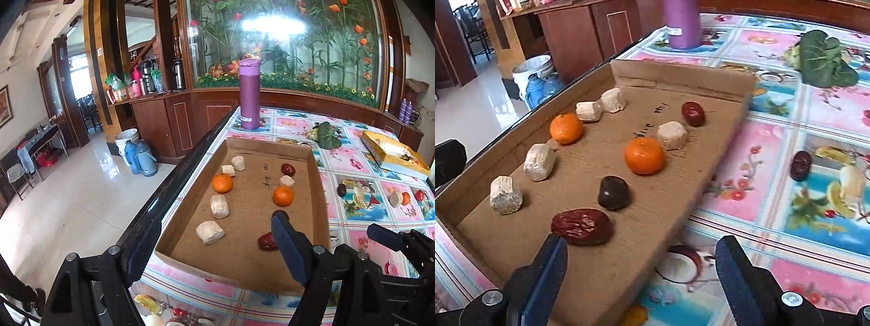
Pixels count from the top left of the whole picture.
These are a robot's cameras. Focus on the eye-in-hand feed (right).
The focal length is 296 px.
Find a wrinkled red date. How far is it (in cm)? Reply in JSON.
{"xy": [583, 225], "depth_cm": 19.9}
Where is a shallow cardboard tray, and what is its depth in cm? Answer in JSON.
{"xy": [529, 230], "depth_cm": 23.2}
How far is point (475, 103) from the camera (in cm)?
256.6
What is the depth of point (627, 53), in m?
0.487
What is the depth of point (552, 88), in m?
1.596
